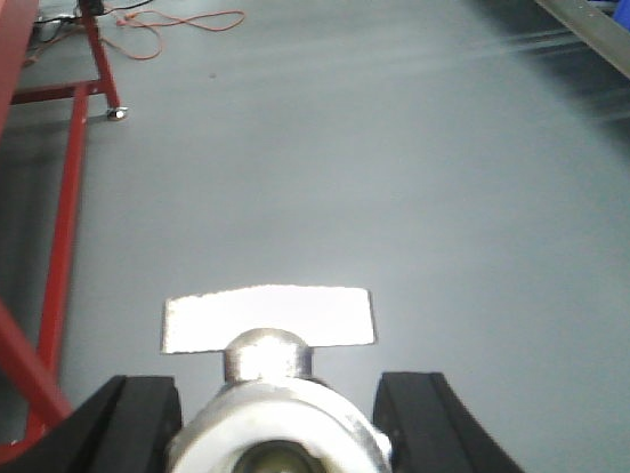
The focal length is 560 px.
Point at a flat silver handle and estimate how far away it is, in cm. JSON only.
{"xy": [269, 320], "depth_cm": 24.3}
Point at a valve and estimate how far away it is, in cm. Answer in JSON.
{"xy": [282, 456], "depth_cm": 12.5}
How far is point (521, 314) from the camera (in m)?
1.392
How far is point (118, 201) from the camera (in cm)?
175.5
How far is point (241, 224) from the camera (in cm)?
165.5
